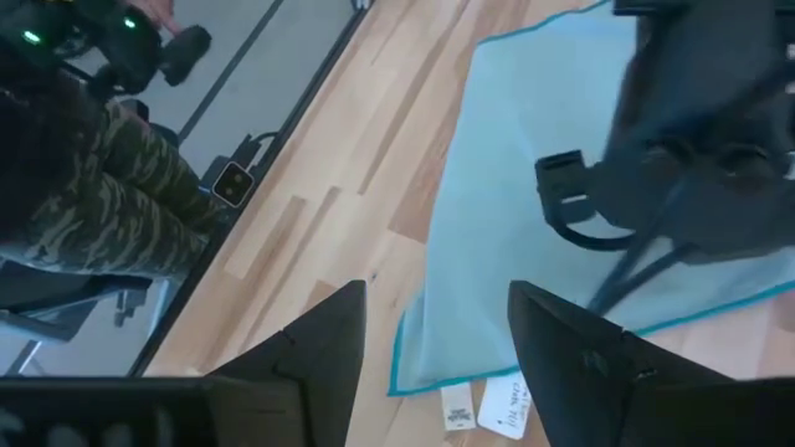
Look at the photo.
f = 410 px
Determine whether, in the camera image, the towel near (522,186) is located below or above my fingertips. above
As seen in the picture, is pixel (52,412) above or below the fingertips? below
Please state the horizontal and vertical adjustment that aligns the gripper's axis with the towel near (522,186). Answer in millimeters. right by 106 and down by 45
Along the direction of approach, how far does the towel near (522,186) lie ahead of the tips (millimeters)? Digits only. 278
